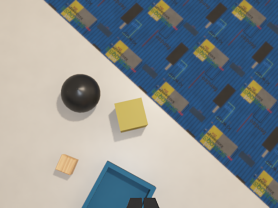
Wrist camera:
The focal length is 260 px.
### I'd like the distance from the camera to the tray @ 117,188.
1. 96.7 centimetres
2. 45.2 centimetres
2

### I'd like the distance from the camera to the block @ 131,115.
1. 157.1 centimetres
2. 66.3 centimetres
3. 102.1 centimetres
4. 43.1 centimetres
4

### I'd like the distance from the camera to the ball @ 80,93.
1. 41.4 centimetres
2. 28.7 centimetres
1

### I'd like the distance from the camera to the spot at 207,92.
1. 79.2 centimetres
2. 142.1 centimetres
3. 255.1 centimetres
2

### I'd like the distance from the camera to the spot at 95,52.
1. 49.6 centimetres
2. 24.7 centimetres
1

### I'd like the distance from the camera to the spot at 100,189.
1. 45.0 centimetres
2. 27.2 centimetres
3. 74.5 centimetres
1

